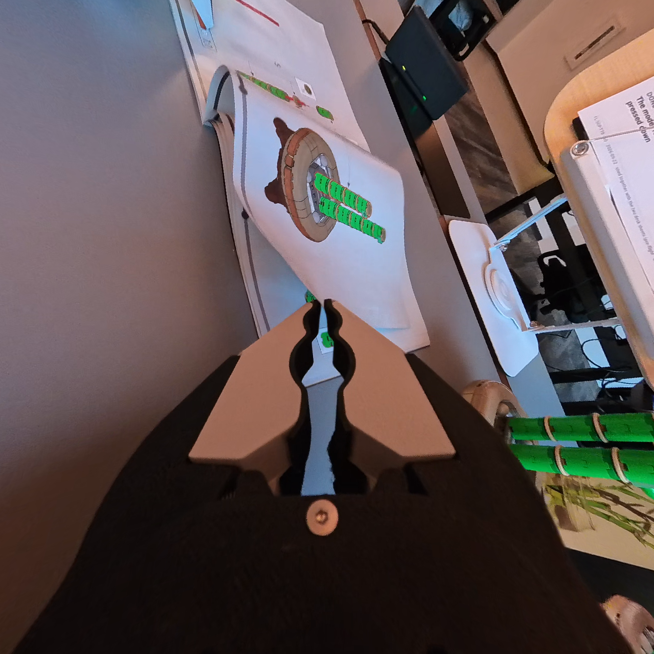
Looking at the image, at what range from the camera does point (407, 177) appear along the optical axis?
341 millimetres

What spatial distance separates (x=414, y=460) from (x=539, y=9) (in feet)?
27.51

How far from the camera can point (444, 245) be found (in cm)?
35.1

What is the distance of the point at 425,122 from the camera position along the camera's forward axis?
0.43 metres

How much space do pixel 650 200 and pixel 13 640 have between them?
18.26 inches

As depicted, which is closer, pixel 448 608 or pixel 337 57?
pixel 448 608

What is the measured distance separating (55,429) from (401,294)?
24.7 centimetres

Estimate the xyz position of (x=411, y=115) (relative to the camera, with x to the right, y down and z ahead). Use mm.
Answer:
(126, -313, 406)

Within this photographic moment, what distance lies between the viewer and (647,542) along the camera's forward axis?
0.647 feet

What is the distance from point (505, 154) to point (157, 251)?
512.5cm

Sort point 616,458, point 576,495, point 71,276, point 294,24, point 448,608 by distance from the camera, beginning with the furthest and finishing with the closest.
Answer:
point 294,24 → point 576,495 → point 616,458 → point 71,276 → point 448,608

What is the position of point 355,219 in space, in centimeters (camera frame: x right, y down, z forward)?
(2.3, -8.8, 22.4)

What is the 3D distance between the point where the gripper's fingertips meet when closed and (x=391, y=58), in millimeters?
476

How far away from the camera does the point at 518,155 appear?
13.603ft

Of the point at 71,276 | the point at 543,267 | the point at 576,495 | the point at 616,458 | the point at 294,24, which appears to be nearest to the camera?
the point at 71,276

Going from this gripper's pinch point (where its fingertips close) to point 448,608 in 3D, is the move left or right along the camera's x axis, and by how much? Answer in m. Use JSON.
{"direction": "right", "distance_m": 0.019}

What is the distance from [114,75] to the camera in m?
0.16

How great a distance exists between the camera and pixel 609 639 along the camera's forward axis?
1.59 inches

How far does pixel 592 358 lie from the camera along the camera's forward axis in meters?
1.85

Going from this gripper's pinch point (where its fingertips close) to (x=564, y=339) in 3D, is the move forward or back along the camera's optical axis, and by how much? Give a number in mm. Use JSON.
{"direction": "forward", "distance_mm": 2960}

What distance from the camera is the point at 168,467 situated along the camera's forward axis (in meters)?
0.06

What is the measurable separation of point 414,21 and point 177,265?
0.48 metres

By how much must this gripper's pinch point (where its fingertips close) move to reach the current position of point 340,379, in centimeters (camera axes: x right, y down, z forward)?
(1.1, 5.1, 4.2)

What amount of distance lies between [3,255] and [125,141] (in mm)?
86

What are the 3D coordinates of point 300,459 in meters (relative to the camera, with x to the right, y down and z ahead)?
(-0.015, 0.077, 0.159)

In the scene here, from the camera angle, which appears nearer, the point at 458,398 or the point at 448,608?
the point at 448,608

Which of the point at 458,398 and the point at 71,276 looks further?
the point at 71,276
